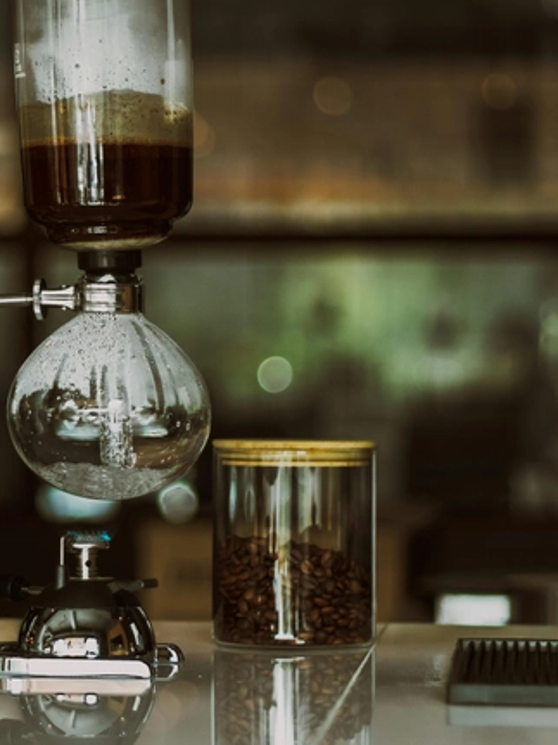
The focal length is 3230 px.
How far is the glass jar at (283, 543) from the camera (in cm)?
162.1
